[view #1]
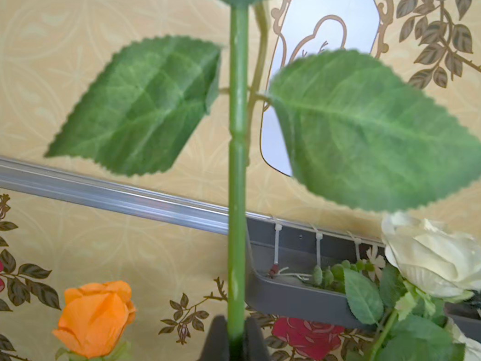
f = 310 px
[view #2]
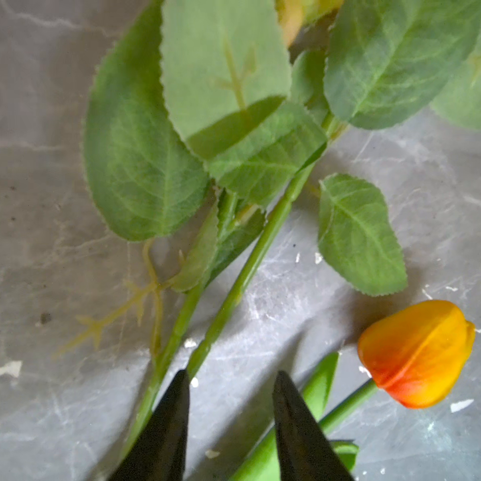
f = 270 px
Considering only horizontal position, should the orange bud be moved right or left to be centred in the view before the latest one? Right.
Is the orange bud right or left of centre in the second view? Right.
